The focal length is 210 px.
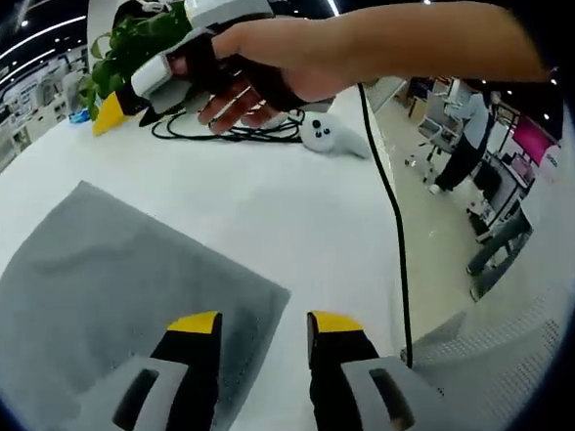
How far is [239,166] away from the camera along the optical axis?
10.83 inches

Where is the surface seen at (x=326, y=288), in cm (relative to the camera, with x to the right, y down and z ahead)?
(3.5, 6.4, 17.3)

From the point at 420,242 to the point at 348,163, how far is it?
1623 millimetres

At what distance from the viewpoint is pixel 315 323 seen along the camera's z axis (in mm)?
95

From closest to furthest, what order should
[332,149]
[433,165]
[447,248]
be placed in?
[332,149] < [447,248] < [433,165]

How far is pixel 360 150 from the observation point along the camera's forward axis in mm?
342

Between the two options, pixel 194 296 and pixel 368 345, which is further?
pixel 194 296

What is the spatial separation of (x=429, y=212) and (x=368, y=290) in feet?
7.20

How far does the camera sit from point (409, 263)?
1.38m

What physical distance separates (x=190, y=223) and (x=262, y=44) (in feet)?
0.57

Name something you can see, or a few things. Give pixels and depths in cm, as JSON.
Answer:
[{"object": "floor", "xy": [431, 227], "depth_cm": 168.4}]

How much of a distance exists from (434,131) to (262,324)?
2800 millimetres

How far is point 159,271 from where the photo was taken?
0.498 ft

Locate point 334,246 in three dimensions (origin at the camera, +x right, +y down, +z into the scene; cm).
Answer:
(4.9, 3.2, 20.7)

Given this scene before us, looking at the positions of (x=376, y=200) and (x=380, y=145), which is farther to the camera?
(x=380, y=145)

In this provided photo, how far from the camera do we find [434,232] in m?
1.64

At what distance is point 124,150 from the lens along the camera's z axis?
0.27 metres

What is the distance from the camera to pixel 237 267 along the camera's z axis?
17.2cm
